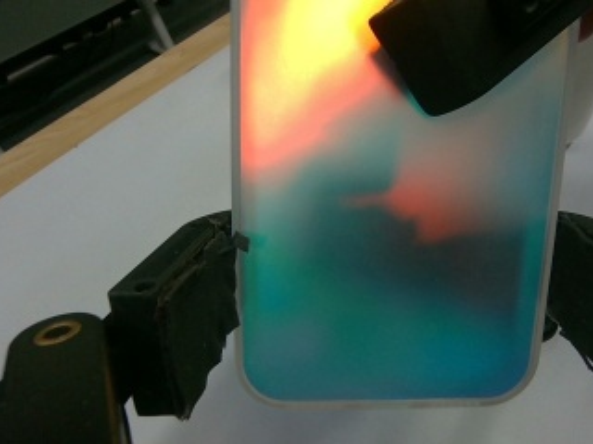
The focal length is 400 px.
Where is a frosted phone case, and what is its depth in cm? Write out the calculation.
Position in the image: (395, 204)
Edges: (234, 200), (554, 204)
Size in the image = √((554 − 234)² + (204 − 200)²) = 320 px
True size ≈ 7.2 cm
Distance = focal length × true size ÷ size in the image = 400 × 7.2 ÷ 320 = 9.0 cm
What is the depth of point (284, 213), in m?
0.090
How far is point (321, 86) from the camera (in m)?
0.084
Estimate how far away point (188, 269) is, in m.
0.074
